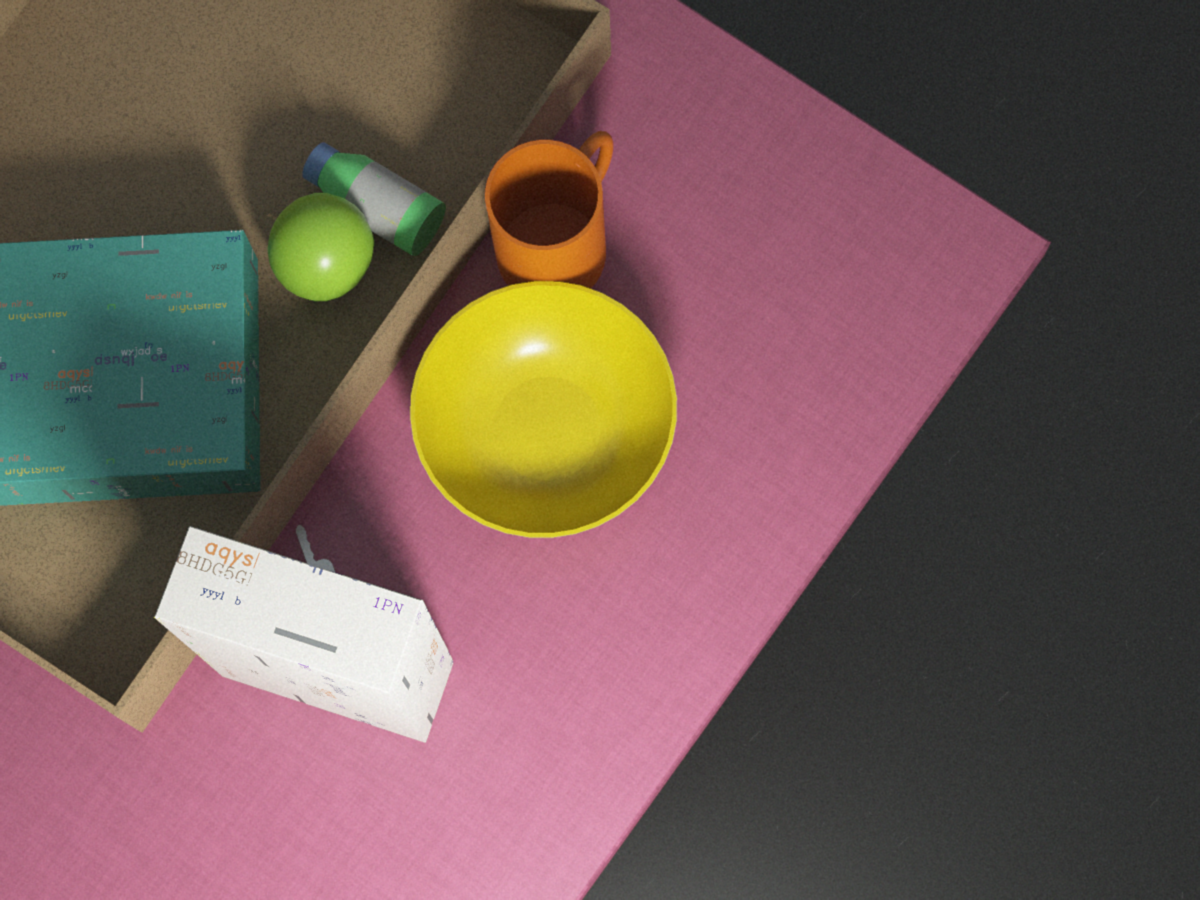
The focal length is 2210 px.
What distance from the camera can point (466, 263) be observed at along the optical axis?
1607 millimetres

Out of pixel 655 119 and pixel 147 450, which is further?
pixel 655 119

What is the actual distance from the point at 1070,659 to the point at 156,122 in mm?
1231

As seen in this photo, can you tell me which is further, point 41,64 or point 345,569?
point 41,64

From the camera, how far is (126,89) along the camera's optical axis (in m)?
1.646

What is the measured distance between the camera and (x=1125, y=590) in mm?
2424

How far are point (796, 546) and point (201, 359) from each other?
1.420 ft

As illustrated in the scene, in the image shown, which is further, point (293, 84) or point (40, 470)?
point (293, 84)

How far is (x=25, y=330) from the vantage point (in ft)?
5.028

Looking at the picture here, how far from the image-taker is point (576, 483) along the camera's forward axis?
1557 millimetres

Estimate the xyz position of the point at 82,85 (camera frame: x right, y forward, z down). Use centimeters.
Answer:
(-38.6, 164.8, -27.2)

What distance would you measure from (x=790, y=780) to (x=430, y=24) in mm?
1042

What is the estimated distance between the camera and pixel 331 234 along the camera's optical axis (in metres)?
1.531

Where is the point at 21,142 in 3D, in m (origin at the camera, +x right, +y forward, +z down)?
(-0.428, 1.637, -0.228)

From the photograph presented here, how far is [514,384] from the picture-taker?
157.8 cm

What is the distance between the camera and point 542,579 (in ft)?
5.070

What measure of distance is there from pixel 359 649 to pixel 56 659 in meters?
0.324
